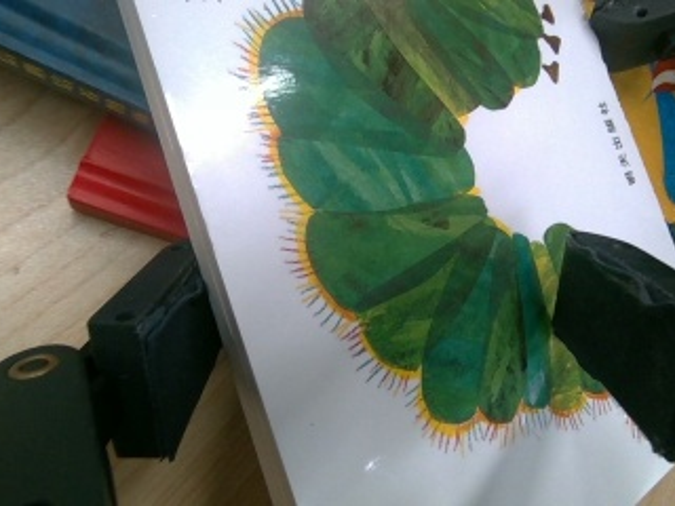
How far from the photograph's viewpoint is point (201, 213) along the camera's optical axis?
0.227 feet

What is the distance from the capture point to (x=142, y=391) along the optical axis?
64 mm

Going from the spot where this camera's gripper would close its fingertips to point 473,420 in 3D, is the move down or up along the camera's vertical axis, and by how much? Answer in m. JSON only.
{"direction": "down", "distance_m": 0.029}

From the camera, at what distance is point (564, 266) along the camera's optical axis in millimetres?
87

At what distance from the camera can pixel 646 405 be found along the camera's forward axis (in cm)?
6.7

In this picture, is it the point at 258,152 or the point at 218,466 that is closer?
the point at 258,152

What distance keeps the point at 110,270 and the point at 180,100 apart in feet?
0.184

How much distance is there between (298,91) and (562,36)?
91 mm

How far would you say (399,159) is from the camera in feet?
0.273

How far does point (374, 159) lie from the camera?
8.1 cm

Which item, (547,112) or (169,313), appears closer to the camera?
(169,313)

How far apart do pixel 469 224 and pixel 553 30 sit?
0.075 m

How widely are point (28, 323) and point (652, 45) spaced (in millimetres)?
184

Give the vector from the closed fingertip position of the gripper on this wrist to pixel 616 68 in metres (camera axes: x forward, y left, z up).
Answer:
(0.029, -0.076, 0.060)

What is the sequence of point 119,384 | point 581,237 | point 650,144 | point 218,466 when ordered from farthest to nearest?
point 650,144
point 218,466
point 581,237
point 119,384

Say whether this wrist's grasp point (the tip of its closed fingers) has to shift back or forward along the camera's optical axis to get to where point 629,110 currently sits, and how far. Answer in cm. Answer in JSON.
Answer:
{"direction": "forward", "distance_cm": 4.6}

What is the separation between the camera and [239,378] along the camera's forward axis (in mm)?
75

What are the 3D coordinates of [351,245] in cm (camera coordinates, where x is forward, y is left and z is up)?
(7.7, -0.2, 0.1)

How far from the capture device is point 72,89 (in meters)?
0.090

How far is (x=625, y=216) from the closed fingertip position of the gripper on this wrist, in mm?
64

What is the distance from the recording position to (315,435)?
70 mm

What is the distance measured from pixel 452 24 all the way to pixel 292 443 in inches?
3.42

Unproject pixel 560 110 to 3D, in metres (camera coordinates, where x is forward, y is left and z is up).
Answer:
(0.108, -0.053, 0.034)

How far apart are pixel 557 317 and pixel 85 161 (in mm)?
105

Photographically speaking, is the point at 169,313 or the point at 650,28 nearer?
the point at 169,313

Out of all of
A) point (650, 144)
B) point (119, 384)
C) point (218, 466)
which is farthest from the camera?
point (650, 144)

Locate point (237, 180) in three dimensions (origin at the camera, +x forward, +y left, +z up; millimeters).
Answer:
(71, 15, 11)
